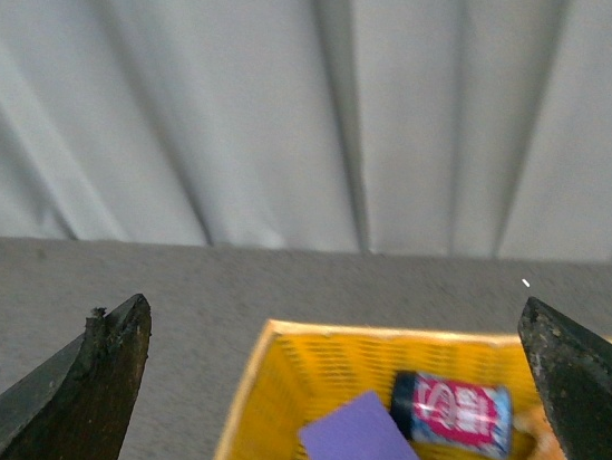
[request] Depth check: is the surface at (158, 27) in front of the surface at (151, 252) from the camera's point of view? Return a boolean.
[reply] True
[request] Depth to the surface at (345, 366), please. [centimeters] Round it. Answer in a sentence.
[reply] Looking through the camera, the surface at (345, 366) is about 36 centimetres away.
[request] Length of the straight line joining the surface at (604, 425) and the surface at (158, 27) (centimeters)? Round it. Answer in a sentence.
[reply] A straight line from the surface at (604, 425) to the surface at (158, 27) would be 40 centimetres long.
